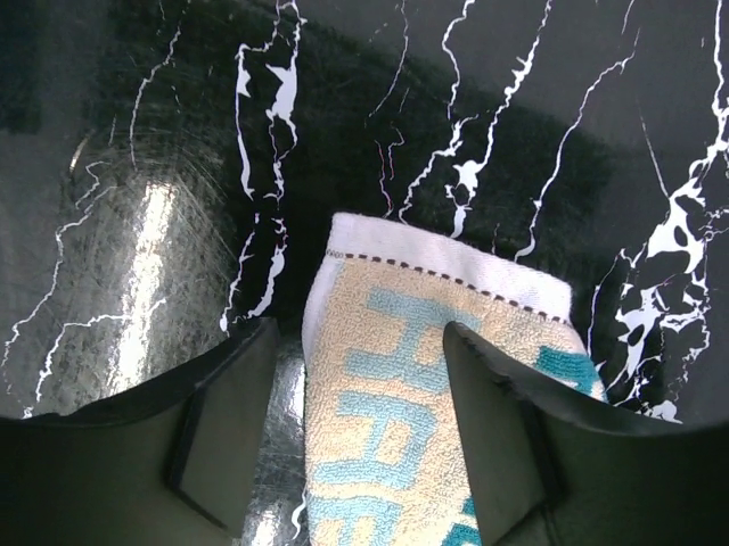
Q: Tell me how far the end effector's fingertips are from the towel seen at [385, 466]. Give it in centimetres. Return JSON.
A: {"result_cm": 5.2}
